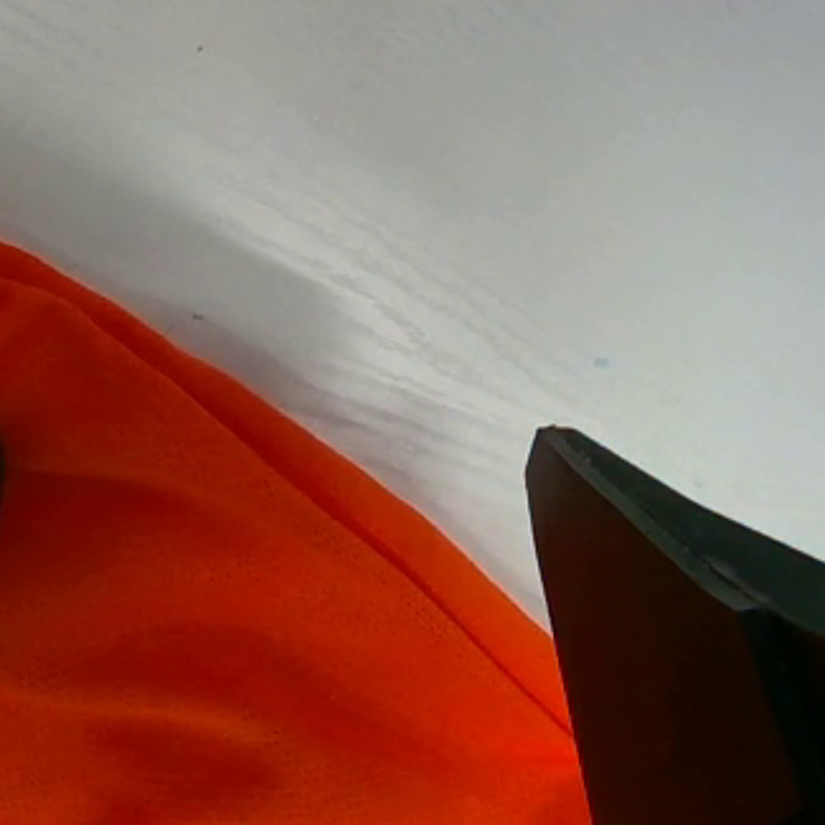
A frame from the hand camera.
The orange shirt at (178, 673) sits one hundred seventy-three millimetres from the camera.
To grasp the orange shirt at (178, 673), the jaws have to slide left.
